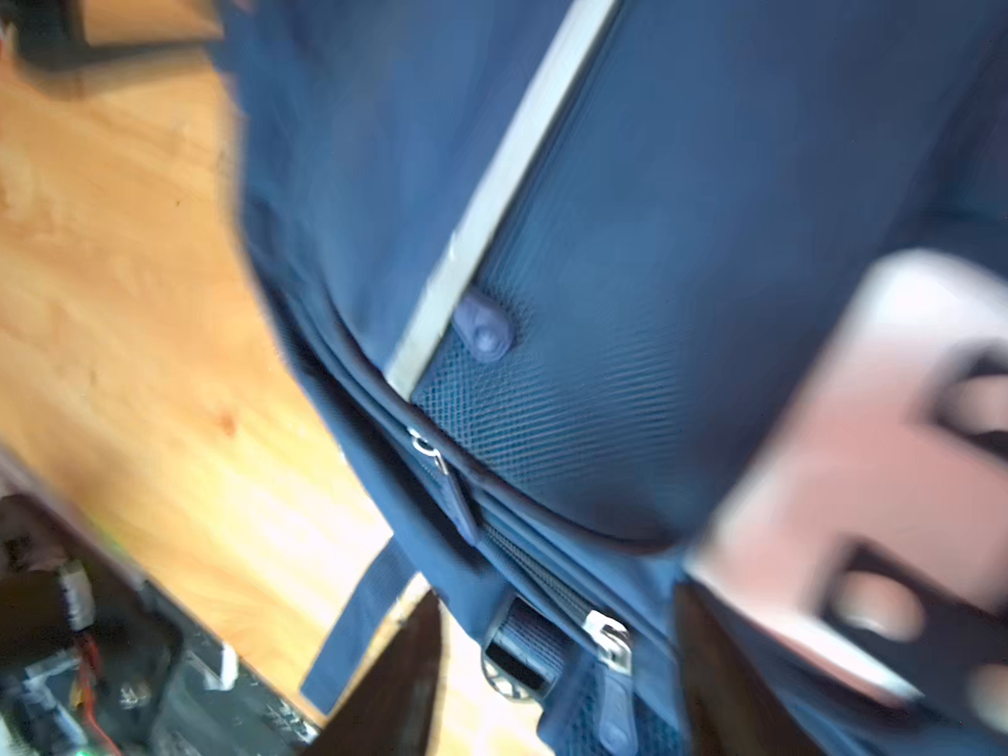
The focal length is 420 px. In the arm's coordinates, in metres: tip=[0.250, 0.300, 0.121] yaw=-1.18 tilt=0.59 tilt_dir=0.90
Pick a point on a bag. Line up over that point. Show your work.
Bag: pixel (576, 208)
Spot straight below the gripper: (629, 489)
Gap right in the image ≈ 0.004 m
Gap up in the image ≈ 0.085 m
Image right, in the arm's axes = (cos(yaw), sin(yaw)) = (cos(-1.18), sin(-1.18)) = (0.381, -0.925)
Image up, in the arm's axes = (-sin(yaw), cos(yaw)) = (0.925, 0.381)
Move = gap right × image right + gap up × image up = 0.004 × (0.381, -0.925) + 0.085 × (0.925, 0.381) = (0.080, 0.029) m
Target = tip + move = (0.250, 0.300) + (0.080, 0.029) = (0.330, 0.329) m
Distance to move = √(0.080² + 0.029²) = 0.085 m
Lined up before the move (within 0.02 m)? 0.085 ≥ 0.02, so no
